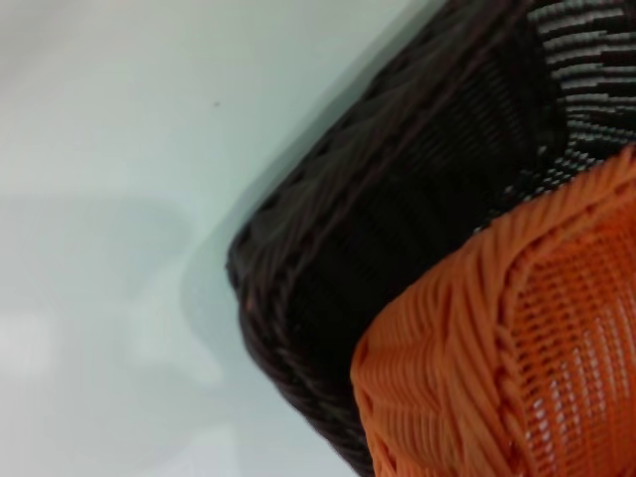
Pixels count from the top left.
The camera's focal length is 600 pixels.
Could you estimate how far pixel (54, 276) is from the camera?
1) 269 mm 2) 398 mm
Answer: 1
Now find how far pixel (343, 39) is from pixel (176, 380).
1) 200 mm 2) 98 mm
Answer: 1
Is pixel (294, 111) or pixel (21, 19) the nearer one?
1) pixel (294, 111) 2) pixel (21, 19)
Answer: 2
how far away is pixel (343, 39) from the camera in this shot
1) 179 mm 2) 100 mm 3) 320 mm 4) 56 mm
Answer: 3
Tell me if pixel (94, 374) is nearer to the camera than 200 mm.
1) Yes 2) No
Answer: 2
